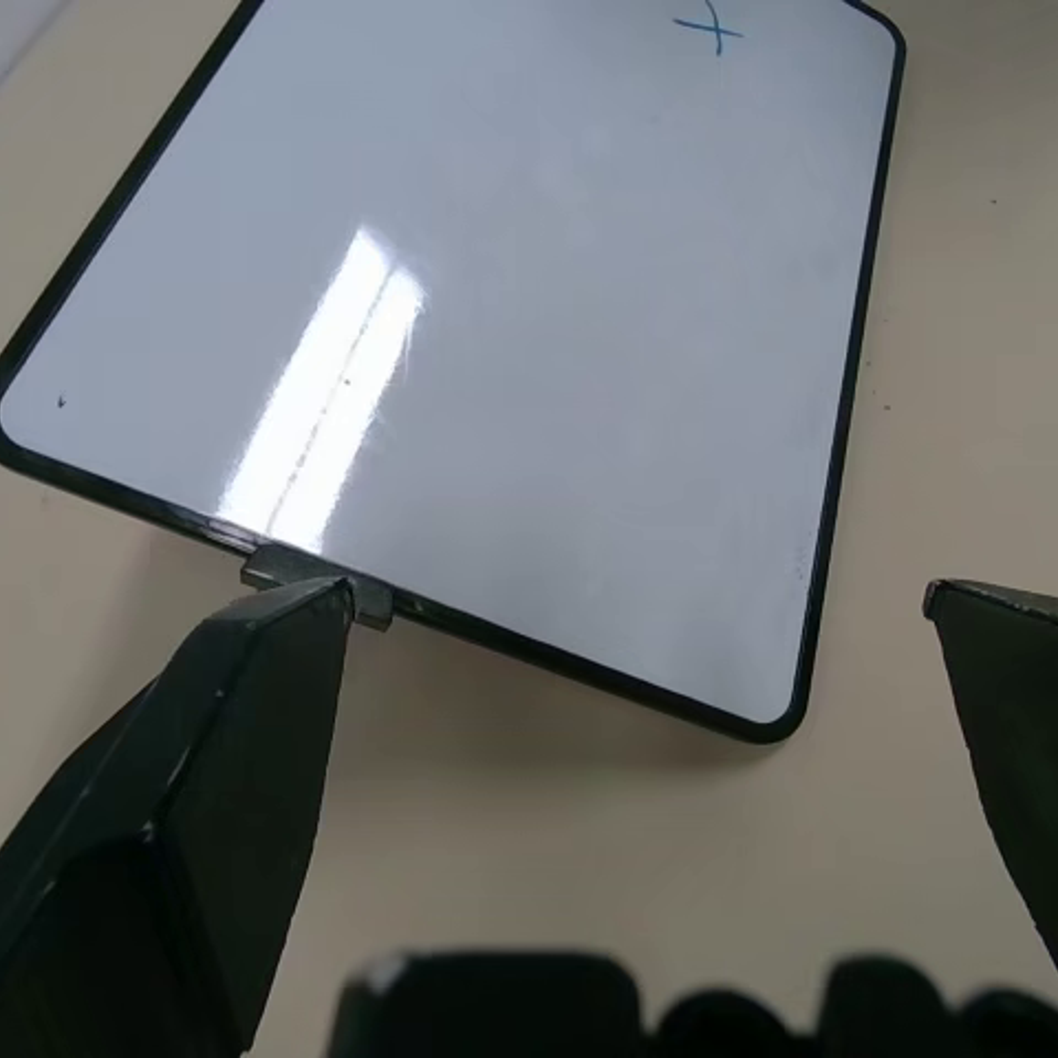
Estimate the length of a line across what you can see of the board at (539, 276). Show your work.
Physical size ≈ 15.9 cm
Endpoints: (152, 136), (850, 390)
Size in pixels = √((850 − 152)² + (390 − 136)²) = 743 px
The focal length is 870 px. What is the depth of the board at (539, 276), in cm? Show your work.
Distance = focal length × physical size / size in pixels = 870 × 15.9 / 743 = 18.6 cm
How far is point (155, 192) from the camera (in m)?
0.16
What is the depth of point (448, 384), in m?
0.17
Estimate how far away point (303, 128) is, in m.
0.17
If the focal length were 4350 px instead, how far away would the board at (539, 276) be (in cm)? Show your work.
Distance = focal length × physical size / size in pixels = 4350 × 15.9 / 743 = 93.1 cm
